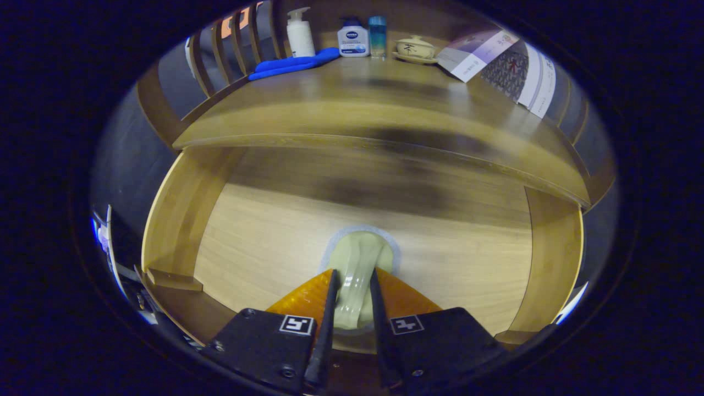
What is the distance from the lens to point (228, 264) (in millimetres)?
164

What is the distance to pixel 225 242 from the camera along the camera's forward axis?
0.178 m

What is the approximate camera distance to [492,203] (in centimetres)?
18.6

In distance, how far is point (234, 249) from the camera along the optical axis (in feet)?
0.570

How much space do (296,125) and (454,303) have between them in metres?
0.239

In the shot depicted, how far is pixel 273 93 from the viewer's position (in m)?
0.140

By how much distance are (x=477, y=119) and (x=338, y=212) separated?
0.173 meters

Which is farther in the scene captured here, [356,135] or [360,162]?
[360,162]

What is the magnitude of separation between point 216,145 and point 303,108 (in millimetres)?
89

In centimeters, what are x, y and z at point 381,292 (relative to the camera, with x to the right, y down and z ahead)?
(1.6, 6.8, 9.7)

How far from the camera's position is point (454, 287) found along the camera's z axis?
0.146 meters

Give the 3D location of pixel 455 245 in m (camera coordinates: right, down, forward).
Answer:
(0.108, 0.058, 0.167)

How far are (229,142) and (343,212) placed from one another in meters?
0.140

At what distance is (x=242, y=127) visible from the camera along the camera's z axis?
11.0cm

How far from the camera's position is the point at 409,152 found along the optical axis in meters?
0.092

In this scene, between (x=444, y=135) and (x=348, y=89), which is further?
(x=348, y=89)

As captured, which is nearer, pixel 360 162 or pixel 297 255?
pixel 297 255

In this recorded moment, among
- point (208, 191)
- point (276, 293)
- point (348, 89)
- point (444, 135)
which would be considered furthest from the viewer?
point (208, 191)

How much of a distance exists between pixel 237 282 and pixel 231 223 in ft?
0.294

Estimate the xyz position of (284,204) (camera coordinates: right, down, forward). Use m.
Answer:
(-0.087, 0.007, 0.199)

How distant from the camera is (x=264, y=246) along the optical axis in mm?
176

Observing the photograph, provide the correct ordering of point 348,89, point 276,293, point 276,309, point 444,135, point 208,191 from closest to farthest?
point 276,309
point 444,135
point 348,89
point 276,293
point 208,191

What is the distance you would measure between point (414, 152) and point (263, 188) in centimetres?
19.7
